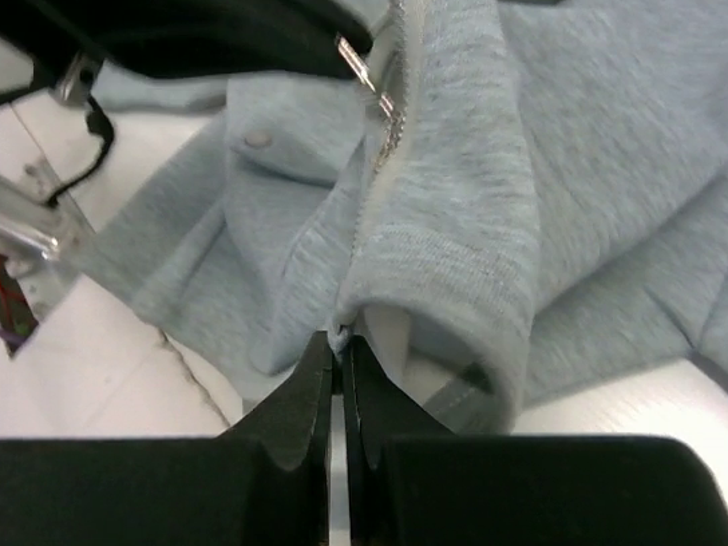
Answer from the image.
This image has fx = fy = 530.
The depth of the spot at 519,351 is 124 mm.
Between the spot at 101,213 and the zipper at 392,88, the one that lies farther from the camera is the spot at 101,213.
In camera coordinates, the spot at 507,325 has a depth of 119 mm.
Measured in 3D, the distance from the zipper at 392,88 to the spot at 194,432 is 281 mm.
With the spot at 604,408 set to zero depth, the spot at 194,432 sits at 87 mm.
